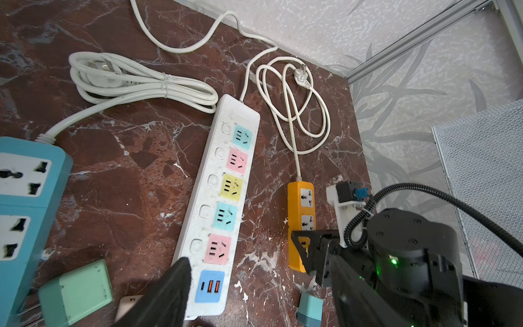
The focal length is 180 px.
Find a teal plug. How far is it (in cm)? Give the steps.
Location: (311, 303)
Edges: (298, 308), (322, 312)
Apparent size = √((322 - 298)² + (312 - 308)²) = 24 px
Actual size ≈ 4.6 cm
Distance = focal length · actual size / apparent size = 180 · 4.6 / 24 = 34.5 cm
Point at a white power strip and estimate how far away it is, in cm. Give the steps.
Location: (207, 240)
Edges: (188, 203), (242, 213)
Apparent size = √((242 - 188)² + (213 - 203)²) = 55 px
Actual size ≈ 8.1 cm
Distance = focal length · actual size / apparent size = 180 · 8.1 / 55 = 26.5 cm
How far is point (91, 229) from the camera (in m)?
0.21
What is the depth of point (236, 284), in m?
0.29
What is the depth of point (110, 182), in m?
0.23
